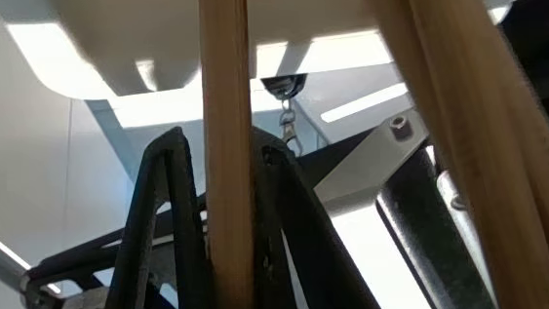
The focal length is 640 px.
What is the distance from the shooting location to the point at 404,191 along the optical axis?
339mm

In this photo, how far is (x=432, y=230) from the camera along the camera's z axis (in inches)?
13.98

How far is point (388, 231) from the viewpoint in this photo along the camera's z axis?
0.341 metres

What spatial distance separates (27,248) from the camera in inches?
24.24
